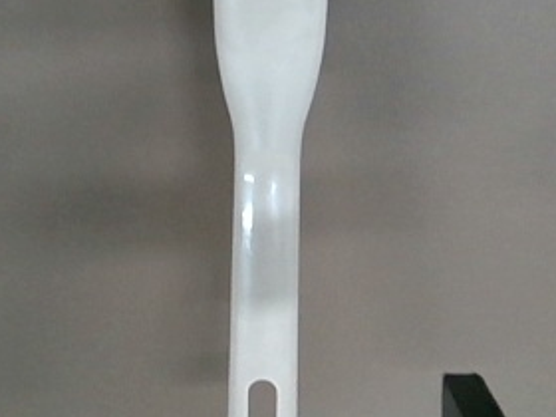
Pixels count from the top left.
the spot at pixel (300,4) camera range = 24.8 centimeters
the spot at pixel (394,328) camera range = 36.0 centimeters
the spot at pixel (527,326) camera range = 35.9 centimeters
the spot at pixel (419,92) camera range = 31.1 centimeters
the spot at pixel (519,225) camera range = 33.6 centimeters
